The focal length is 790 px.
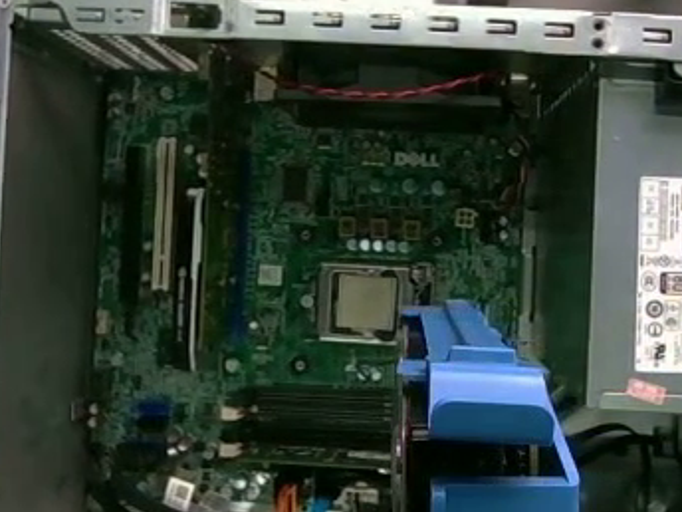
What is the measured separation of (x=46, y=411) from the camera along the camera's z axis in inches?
16.56

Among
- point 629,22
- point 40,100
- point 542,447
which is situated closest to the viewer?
point 542,447

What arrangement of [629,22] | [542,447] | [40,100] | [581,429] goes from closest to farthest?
[542,447] → [629,22] → [40,100] → [581,429]

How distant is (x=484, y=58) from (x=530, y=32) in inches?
0.78

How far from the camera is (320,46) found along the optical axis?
0.298m

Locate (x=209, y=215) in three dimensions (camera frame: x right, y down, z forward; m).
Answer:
(-0.063, -0.020, 0.388)

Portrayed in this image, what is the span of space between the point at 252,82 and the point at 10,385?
0.197 meters

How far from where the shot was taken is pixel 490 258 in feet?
1.460

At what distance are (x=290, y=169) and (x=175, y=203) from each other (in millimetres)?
67

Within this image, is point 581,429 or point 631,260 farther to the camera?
point 581,429

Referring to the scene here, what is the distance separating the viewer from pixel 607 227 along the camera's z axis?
30.2cm

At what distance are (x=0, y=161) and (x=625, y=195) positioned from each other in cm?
24.3

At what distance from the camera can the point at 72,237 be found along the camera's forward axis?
1.423 feet

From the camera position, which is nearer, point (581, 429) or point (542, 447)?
point (542, 447)

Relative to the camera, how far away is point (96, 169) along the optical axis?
461 millimetres

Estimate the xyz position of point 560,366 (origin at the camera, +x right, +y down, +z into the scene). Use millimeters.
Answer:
(103, 52, 364)

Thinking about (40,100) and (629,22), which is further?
(40,100)

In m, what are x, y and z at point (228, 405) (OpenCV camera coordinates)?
(-0.062, 0.084, 0.456)

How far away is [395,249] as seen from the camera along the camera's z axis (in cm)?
44.2

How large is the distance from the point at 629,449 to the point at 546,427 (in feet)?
1.250

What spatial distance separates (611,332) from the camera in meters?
0.303

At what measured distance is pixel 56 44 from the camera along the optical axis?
0.387 metres

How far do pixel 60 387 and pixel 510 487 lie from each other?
0.372 metres
